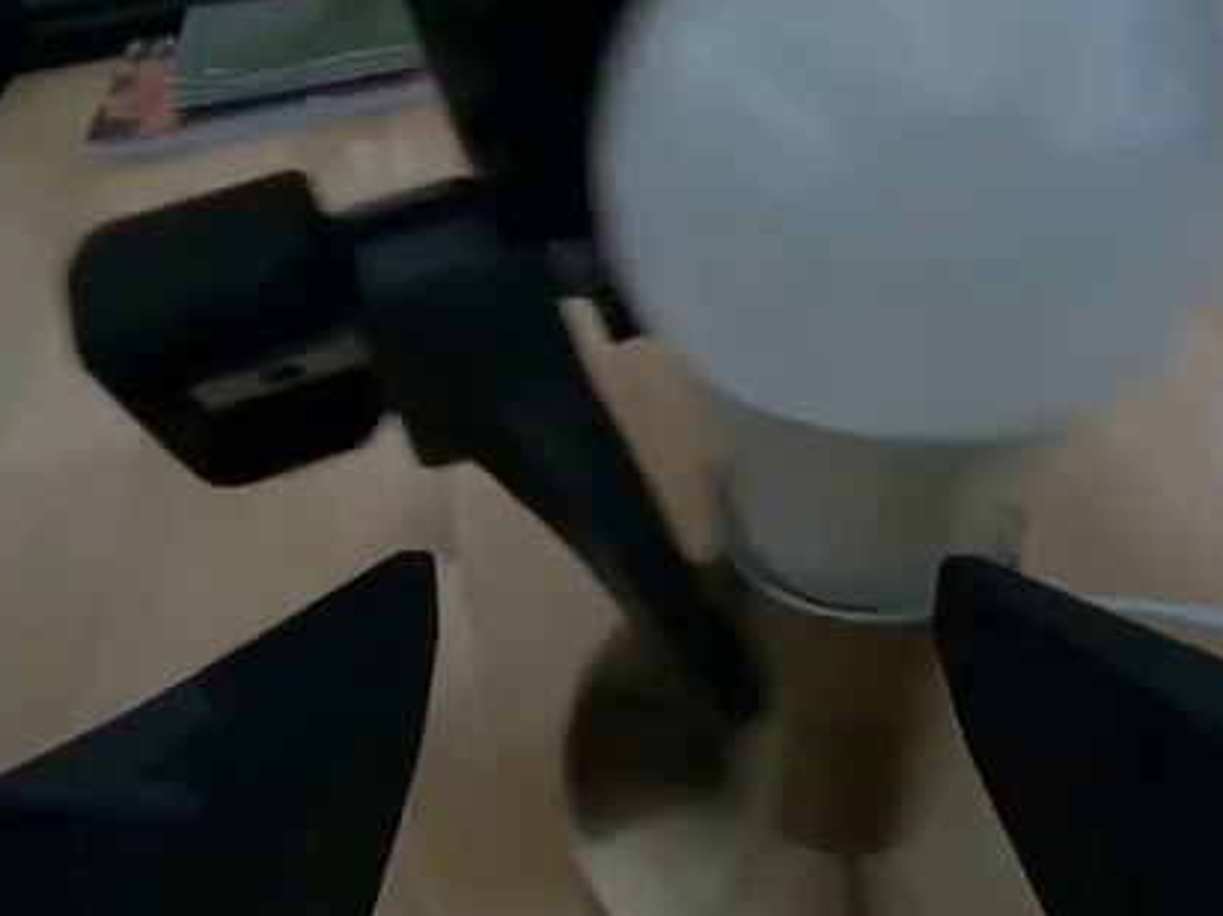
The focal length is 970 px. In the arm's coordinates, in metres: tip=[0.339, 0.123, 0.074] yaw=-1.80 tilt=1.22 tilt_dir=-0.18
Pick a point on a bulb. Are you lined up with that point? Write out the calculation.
Bulb: at (926, 135)
Going straight down, the gripper lands at: (731, 896)
Error right in the image: about 0.023 m
Error up in the image: about 0.007 m
Image right, in the arm's axes = (cos(yaw), sin(yaw)) = (cos(-1.80), sin(-1.80)) = (-0.227, -0.974)
Image up, in the arm's axes = (-sin(yaw), cos(yaw)) = (0.974, -0.227)
Move = error right * image right + error up * image up = 0.023 * (-0.227, -0.974) + 0.007 * (0.974, -0.227) = (0.002, -0.024) m
Target = tip + move = (0.339, 0.123) + (0.002, -0.024) = (0.341, 0.099) m
Distance to move = sqrt(0.002^2 + (-0.024)^2) = 0.024 m
Lined up (within 0.02 m)? 0.024 >= 0.02, so no
